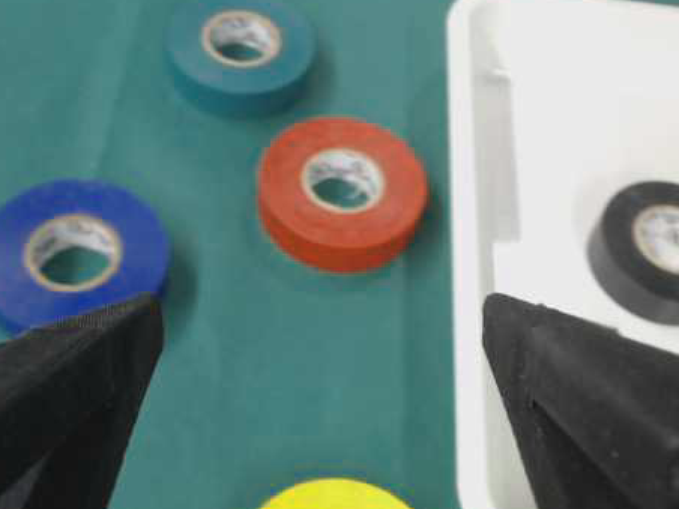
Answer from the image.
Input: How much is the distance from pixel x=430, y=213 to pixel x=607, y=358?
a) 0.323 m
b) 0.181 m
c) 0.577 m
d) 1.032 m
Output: a)
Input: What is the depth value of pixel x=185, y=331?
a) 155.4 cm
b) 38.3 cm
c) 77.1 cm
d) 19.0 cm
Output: b)
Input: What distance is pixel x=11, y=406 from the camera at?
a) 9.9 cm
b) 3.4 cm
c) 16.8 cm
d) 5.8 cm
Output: a)
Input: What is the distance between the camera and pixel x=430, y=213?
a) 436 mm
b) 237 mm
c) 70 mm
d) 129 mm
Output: a)
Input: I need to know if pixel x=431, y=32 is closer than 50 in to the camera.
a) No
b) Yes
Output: b)
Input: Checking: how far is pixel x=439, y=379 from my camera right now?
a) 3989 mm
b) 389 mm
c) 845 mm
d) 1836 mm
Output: b)
